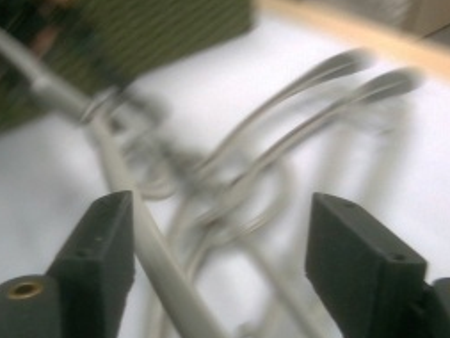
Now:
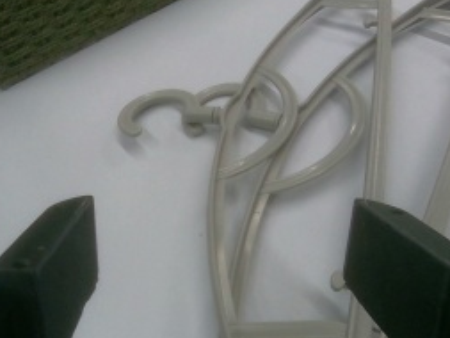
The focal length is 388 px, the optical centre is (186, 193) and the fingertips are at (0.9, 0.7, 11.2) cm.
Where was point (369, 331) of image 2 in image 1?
out of view
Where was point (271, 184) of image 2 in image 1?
[209, 242]
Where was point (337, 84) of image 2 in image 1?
[276, 156]
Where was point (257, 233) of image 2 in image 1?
[190, 283]
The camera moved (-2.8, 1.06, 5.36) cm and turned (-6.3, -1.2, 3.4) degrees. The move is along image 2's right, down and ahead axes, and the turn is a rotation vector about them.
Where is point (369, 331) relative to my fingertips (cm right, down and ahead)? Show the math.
Same point in image 1: out of view, so can't triangulate
Depth ≈ 16.5 cm
Right of the camera = (x − centre x) × depth / focal length = (369 − 186) × 16.5 / 388 = 7.8 cm
Down from the camera = (y − centre y) × depth / focal length = (331 − 193) × 16.5 / 388 = 5.9 cm
From the fingertips = (right, down, depth) − fingertips = (7.8, 5.9, 16.5) − (0.9, 0.7, 11.2) = (6.9, 5.2, 5.3) cm
If I closed now, would that point be between the fingertips? no
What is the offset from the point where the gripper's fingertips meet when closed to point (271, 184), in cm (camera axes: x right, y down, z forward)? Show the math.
Same point in image 1: (209, 242)
Lens distortion: small
Without the rotation = (209, 242) rotated by (6.3, 1.2, -3.4) degrees = (219, 197)
Disparity in x = 219 − 271 = -52 px
Pixels from centre = 219 − 186 = 33 px
Depth = (focal length × move right − pixels from centre × move ahead) / disparity = (388 × (-2.8) − 33 × 5.36) / (-52) = (-1086.4 − 176.88) / (-52) = -1263.28 / (-52) = 24.3 cm
Right of the camera = (x − centre x) × depth / focal length = (271 − 186) × 24.3 / 388 = 5.3 cm
Down from the camera = (y − centre y) × depth / focal length = (184 − 193) × 24.3 / 388 = -0.6 cm
From the fingertips = (right, down, depth) − fingertips = (5.3, -0.6, 24.3) − (0.9, 0.7, 11.2) = (4.4, -1.3, 13.1) cm
If I closed now, would that point be between the fingertips? no
